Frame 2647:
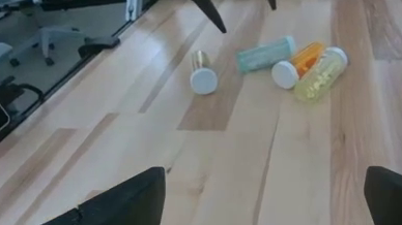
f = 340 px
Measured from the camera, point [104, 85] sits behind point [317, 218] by 22 centimeters.
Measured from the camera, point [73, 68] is 48 centimeters away.
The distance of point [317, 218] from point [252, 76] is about 19 centimeters.
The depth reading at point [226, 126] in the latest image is 29 centimeters.
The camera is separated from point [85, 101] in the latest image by 39 centimeters.
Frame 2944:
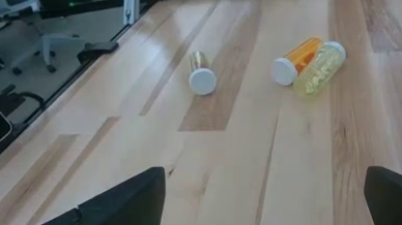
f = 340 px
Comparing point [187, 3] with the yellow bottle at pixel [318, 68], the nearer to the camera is the yellow bottle at pixel [318, 68].
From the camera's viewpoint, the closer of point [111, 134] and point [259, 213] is point [259, 213].
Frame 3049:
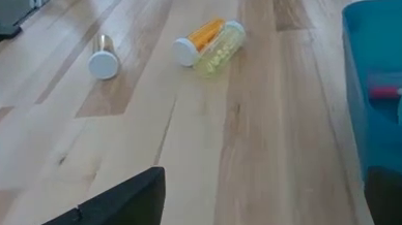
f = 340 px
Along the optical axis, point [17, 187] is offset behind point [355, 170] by 6 centimeters.
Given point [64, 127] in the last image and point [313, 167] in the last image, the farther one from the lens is point [64, 127] in the last image.
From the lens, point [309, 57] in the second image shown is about 32 centimeters away.
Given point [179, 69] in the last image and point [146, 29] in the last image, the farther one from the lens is point [146, 29] in the last image.
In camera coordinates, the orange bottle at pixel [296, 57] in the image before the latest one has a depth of 32 centimeters.
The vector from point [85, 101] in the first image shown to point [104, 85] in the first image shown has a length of 3 centimeters.
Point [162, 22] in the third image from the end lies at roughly 55 centimeters from the camera.
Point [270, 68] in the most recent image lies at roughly 30 centimeters from the camera.
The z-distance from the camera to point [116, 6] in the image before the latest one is 70 centimeters.
